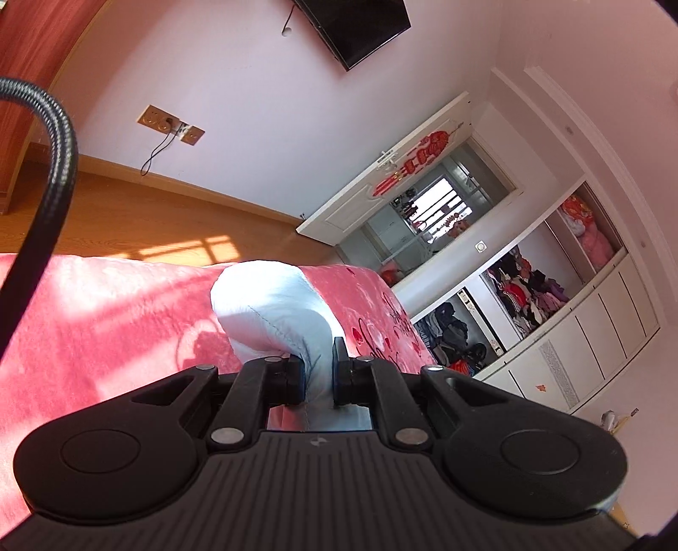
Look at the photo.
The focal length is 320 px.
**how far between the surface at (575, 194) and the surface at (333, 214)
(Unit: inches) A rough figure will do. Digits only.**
78

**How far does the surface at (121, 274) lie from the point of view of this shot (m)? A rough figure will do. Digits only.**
0.30

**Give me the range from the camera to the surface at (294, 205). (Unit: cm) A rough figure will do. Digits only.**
207

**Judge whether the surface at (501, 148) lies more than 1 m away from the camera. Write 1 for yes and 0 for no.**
1

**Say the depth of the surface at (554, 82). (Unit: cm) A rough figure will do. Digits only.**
154

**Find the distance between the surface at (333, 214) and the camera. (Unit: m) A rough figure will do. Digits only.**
2.38

